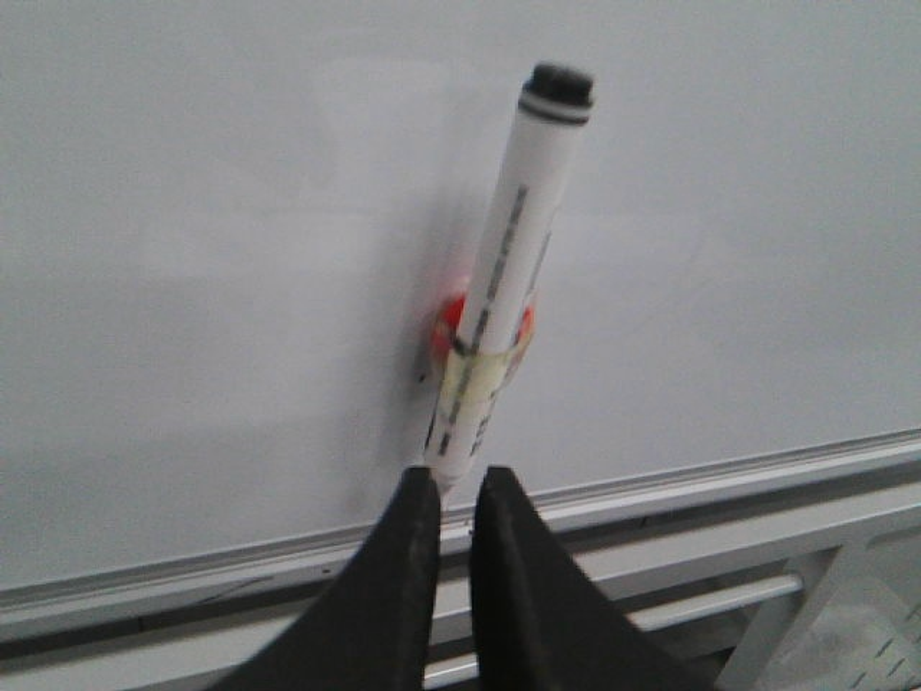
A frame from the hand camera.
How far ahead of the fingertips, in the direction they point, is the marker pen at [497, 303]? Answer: 5.9 centimeters along the approach axis.
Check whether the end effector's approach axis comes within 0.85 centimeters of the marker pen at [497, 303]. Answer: no
